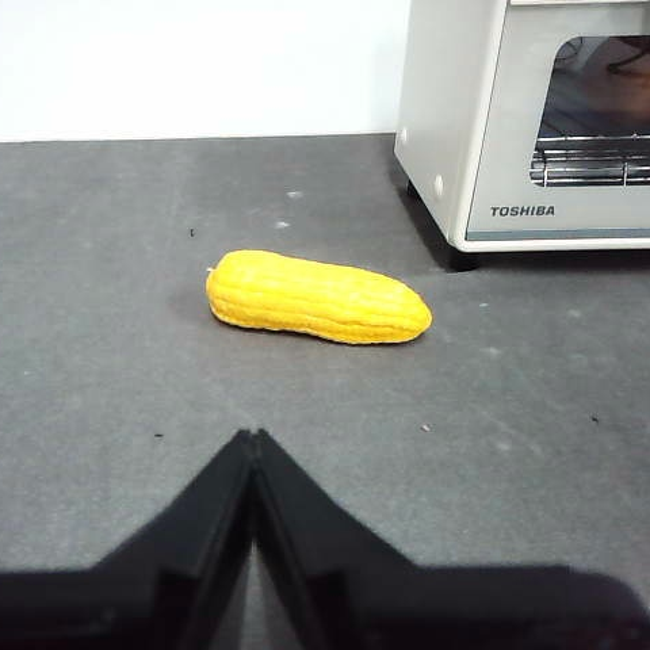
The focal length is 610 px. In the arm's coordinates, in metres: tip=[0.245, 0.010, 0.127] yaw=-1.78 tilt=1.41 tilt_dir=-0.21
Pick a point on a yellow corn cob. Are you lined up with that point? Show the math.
Yellow corn cob: at (263, 290)
Going straight down, the gripper lands: below the picture
Gap right in the picture ~ 0.005 m
Gap up in the picture ~ 0.230 m
Picture right, in the arm's axes = (cos(yaw), sin(yaw)) = (cos(-1.78), sin(-1.78)) = (-0.208, -0.978)
Picture up, in the arm's axes = (-sin(yaw), cos(yaw)) = (0.978, -0.208)
Move = gap right * picture right + gap up * picture up = 0.005 * (-0.208, -0.978) + 0.230 * (0.978, -0.208) = (0.224, -0.053) m
New position = tip + move = (0.245, 0.010) + (0.224, -0.053) = (0.469, -0.043) m
Distance to move = sqrt(0.224**2 + (-0.053)**2) = 0.230 m
Lined up (within 0.02 m)? 0.230 >= 0.02, so no
